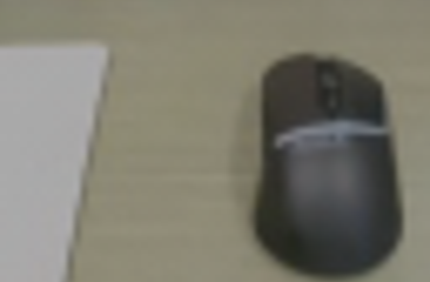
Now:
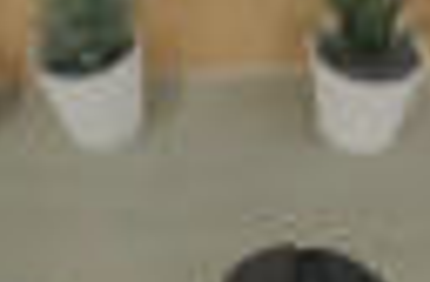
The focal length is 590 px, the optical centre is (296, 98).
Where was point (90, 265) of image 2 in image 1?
[134, 26]
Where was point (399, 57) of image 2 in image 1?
out of view
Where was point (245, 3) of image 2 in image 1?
out of view
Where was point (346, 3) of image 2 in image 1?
out of view
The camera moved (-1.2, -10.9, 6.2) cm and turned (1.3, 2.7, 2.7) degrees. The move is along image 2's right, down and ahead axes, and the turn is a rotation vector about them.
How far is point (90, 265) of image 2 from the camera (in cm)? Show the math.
Match in image 1: (134, 26)
Lens distortion: too large to triangulate
Depth by eye ≈ 26.2 cm
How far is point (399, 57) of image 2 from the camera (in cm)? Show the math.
Match in image 1: out of view, so can't triangulate
Depth by eye ≈ 29.8 cm
